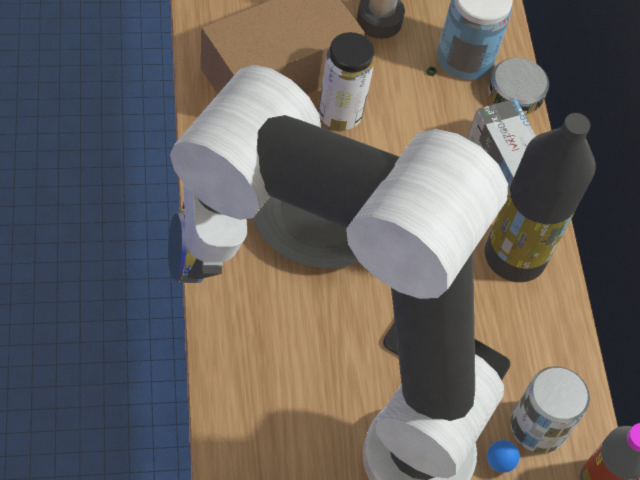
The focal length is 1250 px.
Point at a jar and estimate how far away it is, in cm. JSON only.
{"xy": [346, 80], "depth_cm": 169.0}
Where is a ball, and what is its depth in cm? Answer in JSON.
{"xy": [503, 456], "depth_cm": 152.9}
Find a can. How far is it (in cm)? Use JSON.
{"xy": [549, 409], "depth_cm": 148.7}
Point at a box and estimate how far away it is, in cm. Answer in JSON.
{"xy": [276, 40], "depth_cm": 174.7}
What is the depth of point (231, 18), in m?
1.76
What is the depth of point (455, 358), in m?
1.27
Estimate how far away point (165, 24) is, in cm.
304.4
